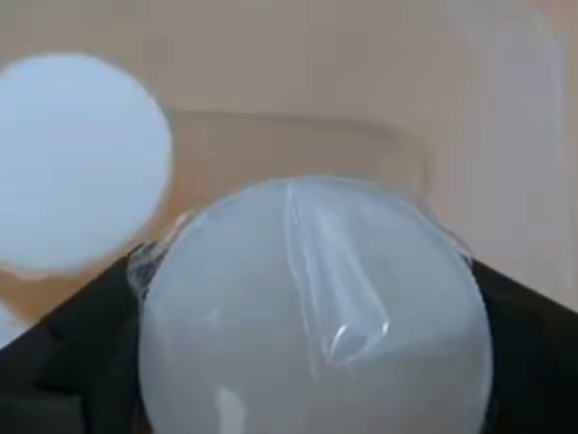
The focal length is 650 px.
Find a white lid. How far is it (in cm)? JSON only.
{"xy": [315, 339], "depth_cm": 8.2}
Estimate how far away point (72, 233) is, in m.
0.137
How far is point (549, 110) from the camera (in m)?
0.212
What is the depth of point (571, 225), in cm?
20.0
